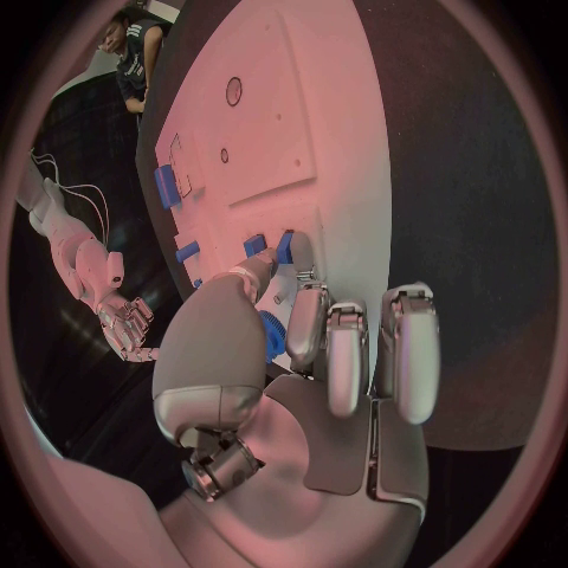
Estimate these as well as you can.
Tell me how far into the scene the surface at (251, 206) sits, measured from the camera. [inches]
I'd say 6.1 inches.

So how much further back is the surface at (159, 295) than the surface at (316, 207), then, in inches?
28.1 inches more distance.

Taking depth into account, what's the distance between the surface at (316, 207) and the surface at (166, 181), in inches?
I'd say 9.9 inches.

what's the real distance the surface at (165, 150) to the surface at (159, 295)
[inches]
Roughly 34.9 inches.

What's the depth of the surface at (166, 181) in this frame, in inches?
7.9 inches from the camera.

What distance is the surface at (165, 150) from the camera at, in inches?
Roughly 8.1 inches.

